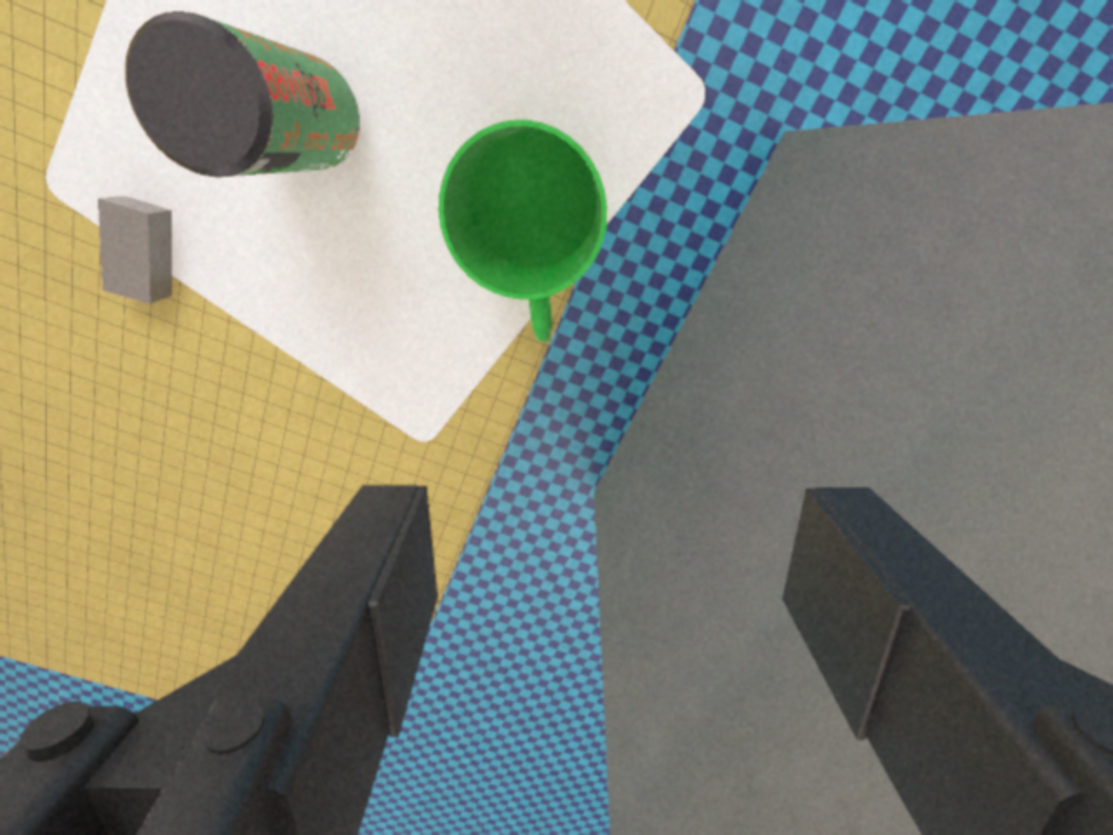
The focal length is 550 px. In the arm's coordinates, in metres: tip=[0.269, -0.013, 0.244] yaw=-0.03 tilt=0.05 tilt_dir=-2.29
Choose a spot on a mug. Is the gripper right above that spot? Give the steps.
Mug: at (522, 213)
Spot straight below the gripper: (585, 245)
Error right in the image ≈ -0.044 m
Error up in the image ≈ 0.021 m
Image right, in the arm's axes = (cos(yaw), sin(yaw)) = (cos(-0.03), sin(-0.03)) = (1.000, -0.030)
Image up, in the arm's axes = (-sin(yaw), cos(yaw)) = (0.030, 1.000)
Move = error right × image right + error up × image up = -0.044 × (1.000, -0.030) + 0.021 × (0.030, 1.000) = (-0.043, 0.022) m
Target = tip + move = (0.269, -0.013) + (-0.043, 0.022) = (0.226, 0.009) m
Distance to move = √((-0.043)² + 0.022²) = 0.048 m
Lined up (within 0.02 m)? 0.048 ≥ 0.02, so no
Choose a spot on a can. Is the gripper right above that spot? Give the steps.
Can: at (237, 100)
Spot straight below the gripper: (585, 245)
Error right in the image ≈ -0.160 m
Error up in the image ≈ 0.079 m
Image right, in the arm's axes = (cos(yaw), sin(yaw)) = (cos(-0.03), sin(-0.03)) = (1.000, -0.030)
Image up, in the arm's axes = (-sin(yaw), cos(yaw)) = (0.030, 1.000)
Move = error right × image right + error up × image up = -0.160 × (1.000, -0.030) + 0.079 × (0.030, 1.000) = (-0.158, 0.084) m
Target = tip + move = (0.269, -0.013) + (-0.158, 0.084) = (0.111, 0.071) m
Distance to move = √((-0.158)² + 0.084²) = 0.179 m
Lined up (within 0.02 m)? 0.179 ≥ 0.02, so no
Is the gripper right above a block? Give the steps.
Block: at (136, 247)
Spot straight below the gripper: (585, 245)
Error right in the image ≈ -0.305 m
Error up in the image ≈ -0.001 m
Image right, in the arm's axes = (cos(yaw), sin(yaw)) = (cos(-0.03), sin(-0.03)) = (1.000, -0.030)
Image up, in the arm's axes = (-sin(yaw), cos(yaw)) = (0.030, 1.000)
Move = error right × image right + error up × image up = -0.305 × (1.000, -0.030) + (-0.001) × (0.030, 1.000) = (-0.305, 0.008) m
Target = tip + move = (0.269, -0.013) + (-0.305, 0.008) = (-0.036, -0.005) m
Distance to move = √((-0.305)² + 0.008²) = 0.305 m
Lined up (within 0.02 m)? 0.305 ≥ 0.02, so no
